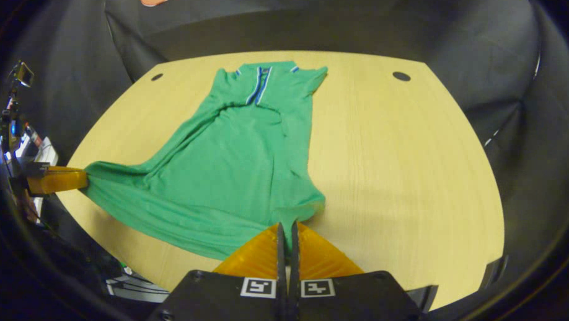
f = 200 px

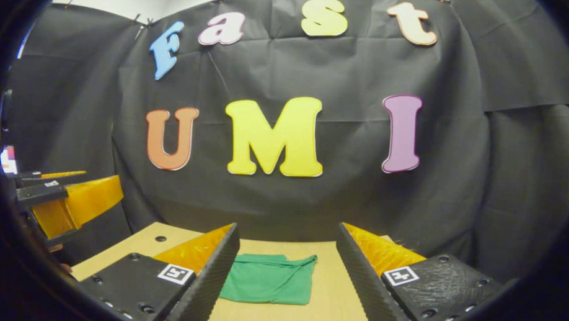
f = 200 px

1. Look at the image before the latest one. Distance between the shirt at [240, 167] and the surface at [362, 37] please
approx 21.7 inches
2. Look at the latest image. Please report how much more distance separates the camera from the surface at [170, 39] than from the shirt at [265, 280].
by 7.7 inches
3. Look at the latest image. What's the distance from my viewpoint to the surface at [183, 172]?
Looks like 29.3 inches.
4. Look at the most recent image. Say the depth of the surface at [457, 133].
Roughly 22.2 inches from the viewpoint.
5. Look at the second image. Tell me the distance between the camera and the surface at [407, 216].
Somewhere near 26.9 inches.
